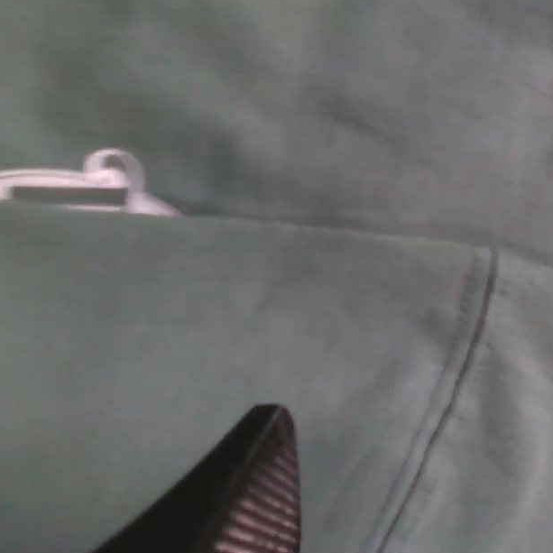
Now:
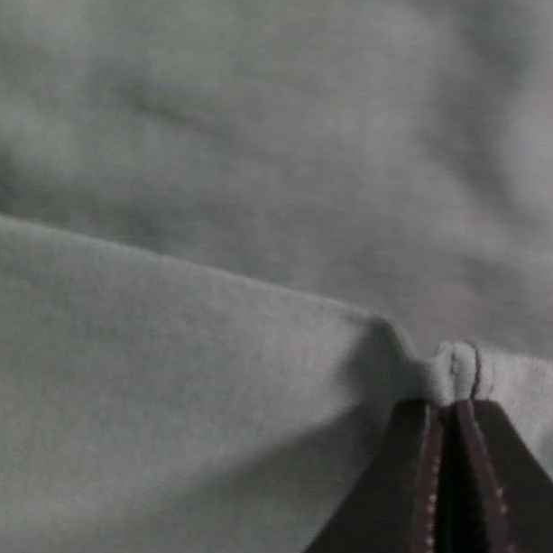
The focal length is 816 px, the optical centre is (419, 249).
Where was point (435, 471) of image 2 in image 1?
on the gripper
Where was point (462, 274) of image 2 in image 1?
out of view
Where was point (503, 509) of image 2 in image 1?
on the gripper
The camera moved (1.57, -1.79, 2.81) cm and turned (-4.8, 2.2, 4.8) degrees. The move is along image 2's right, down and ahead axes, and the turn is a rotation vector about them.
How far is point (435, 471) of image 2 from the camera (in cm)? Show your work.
Same point in image 1: it moves with the camera, so can't triangulate
Depth by eye: about 9.4 cm
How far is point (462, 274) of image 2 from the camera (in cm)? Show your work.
Same point in image 1: out of view, so can't triangulate
Depth by eye: about 13.7 cm
